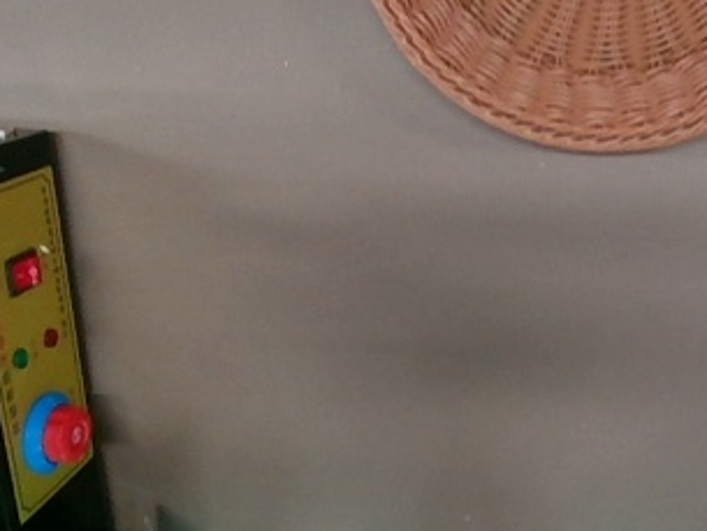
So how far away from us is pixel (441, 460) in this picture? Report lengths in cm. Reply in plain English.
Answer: In camera coordinates, pixel (441, 460) has a depth of 66.9 cm.
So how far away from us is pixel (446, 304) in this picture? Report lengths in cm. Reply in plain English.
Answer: In camera coordinates, pixel (446, 304) has a depth of 62.8 cm.
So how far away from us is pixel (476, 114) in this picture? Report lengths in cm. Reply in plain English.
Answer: In camera coordinates, pixel (476, 114) has a depth of 52.9 cm.
